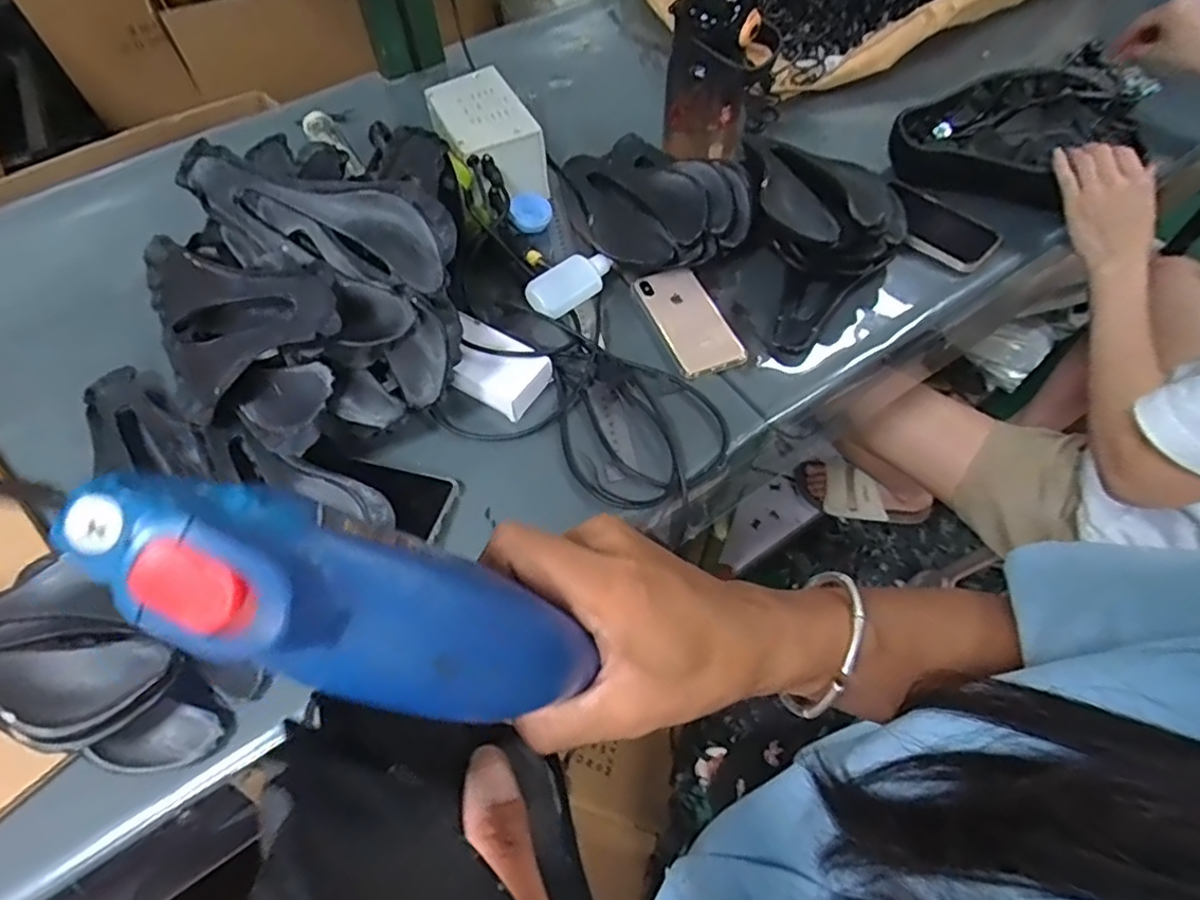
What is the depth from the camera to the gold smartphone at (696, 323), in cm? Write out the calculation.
Opposite edges: (660, 273), (720, 371)
Real span across the line of sight ≈ 11.8 cm
Apparent span = √((720 - 660)² + (371 - 273)²) = 115 px
Focal length ≈ 640 px
Distance = focal length × real span / apparent span = 640 × 11.8 / 115 = 65.7 cm
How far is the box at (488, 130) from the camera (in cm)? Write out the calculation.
Opposite edges: (453, 78), (546, 198)
Real span across the line of sight ≈ 17.6 cm
Apparent span = √((546 - 453)² + (198 - 78)²) = 152 px
Distance = focal length × real span / apparent span = 640 × 17.6 / 152 = 74.1 cm
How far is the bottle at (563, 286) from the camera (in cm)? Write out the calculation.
Opposite edges: (532, 308), (609, 258)
Real span across the line of sight ≈ 9.6 cm
Apparent span = √((609 - 532)² + (308 - 258)²) = 92 px
Distance = focal length × real span / apparent span = 640 × 9.6 / 92 = 66.8 cm
